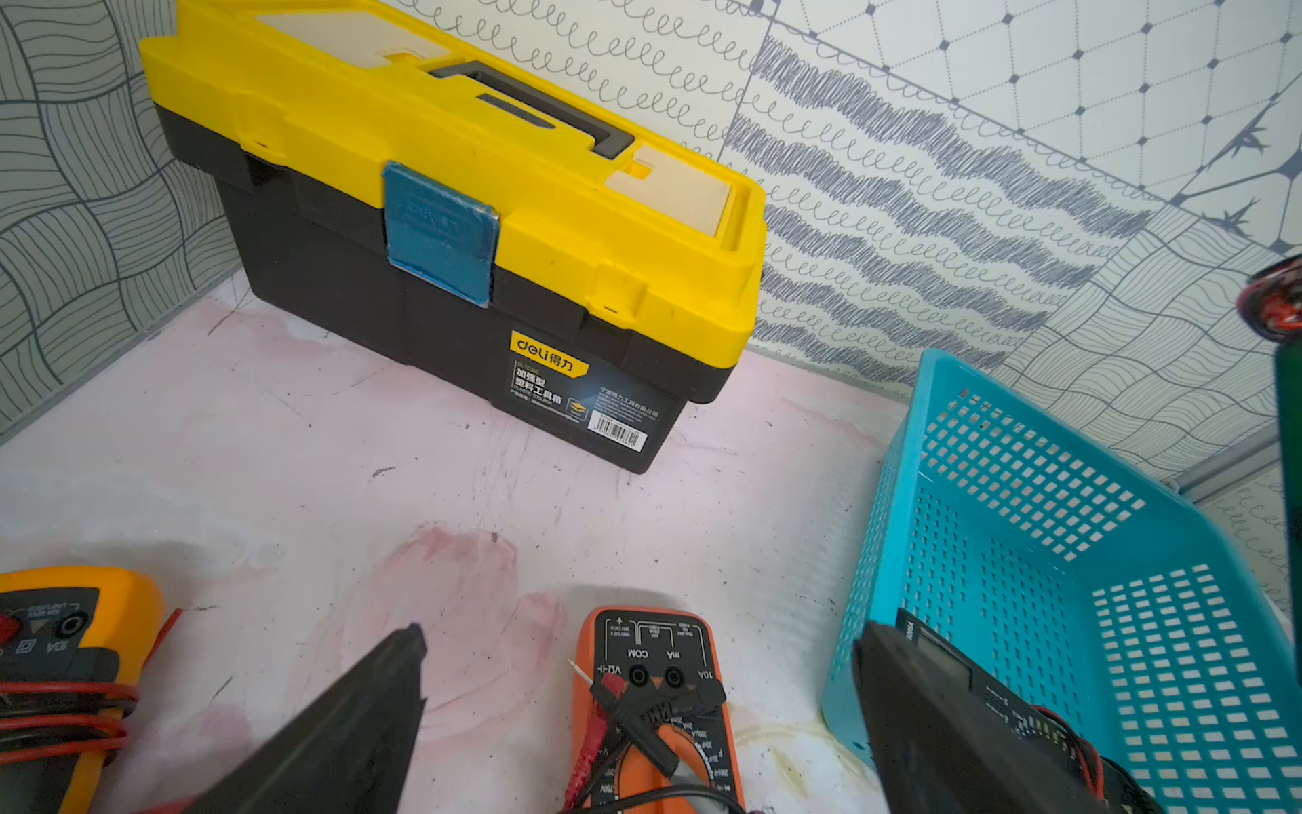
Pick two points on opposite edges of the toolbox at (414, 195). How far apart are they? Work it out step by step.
Physical span ≈ 34.4 cm
Edge pixels: (144, 66), (741, 351)
Span in the image = sqrt((741 - 144)^2 + (351 - 66)^2) = 662 px
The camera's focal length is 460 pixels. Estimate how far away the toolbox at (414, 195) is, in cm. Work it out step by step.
Depth = focal length * physical span / span in the image = 460 * 34.4 / 662 = 23.9 cm
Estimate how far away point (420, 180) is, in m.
0.237
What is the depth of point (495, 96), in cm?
28.6
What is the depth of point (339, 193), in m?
0.254
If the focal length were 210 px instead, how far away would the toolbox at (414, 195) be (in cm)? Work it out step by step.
Depth = focal length * physical span / span in the image = 210 * 34.4 / 662 = 10.9 cm
